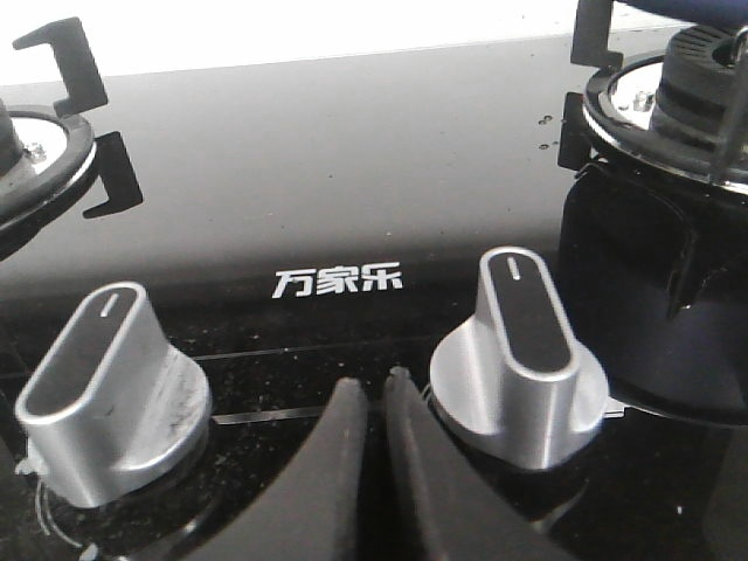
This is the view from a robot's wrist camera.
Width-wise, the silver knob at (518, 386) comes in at 3.8cm.
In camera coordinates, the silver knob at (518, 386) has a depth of 11.9cm.
